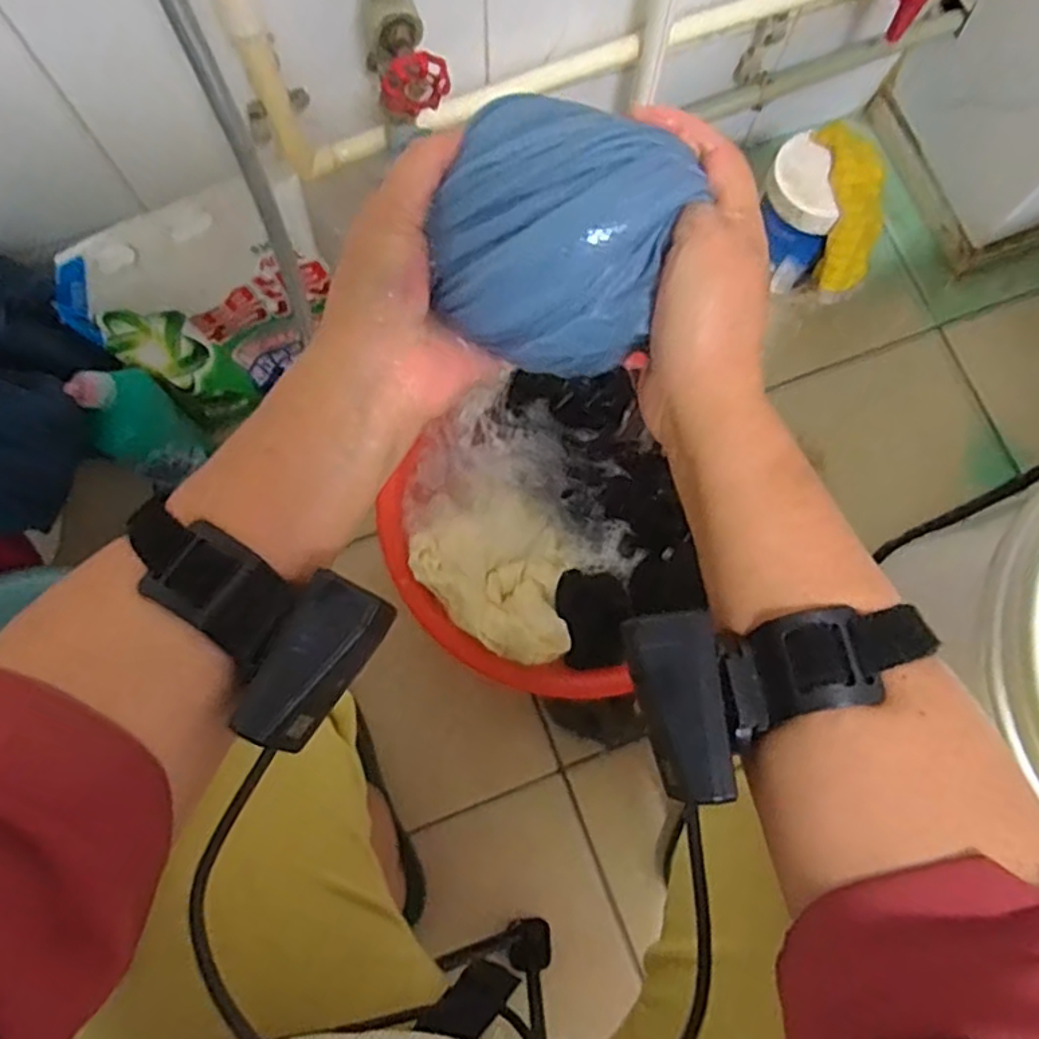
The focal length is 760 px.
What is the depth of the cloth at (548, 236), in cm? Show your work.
Edge pixels: (615, 113), (509, 364)
True span ≈ 12.0 cm
Span in the image = √((615 − 509)² + (364 − 113)²) = 272 px
Distance from the camera = focal length × true span / span in the image = 760 × 12.0 / 272 = 33.5 cm
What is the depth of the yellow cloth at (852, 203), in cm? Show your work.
Edge pixels: (846, 121), (847, 292)
True span ≈ 17.4 cm
Span in the image = √((847 − 846)² + (292 − 121)²) = 171 px
Distance from the camera = focal length × true span / span in the image = 760 × 17.4 / 171 = 77.3 cm
